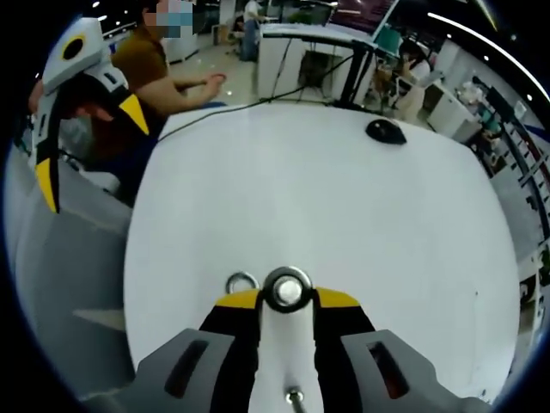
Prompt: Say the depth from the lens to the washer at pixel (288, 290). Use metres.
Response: 0.126 metres

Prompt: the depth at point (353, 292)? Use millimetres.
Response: 183 millimetres

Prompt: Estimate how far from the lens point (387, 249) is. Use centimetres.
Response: 21.1 centimetres

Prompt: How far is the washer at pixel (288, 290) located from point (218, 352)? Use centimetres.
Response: 8.6 centimetres

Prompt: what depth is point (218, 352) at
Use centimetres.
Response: 4.5 centimetres

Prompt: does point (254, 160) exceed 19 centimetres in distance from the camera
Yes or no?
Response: yes

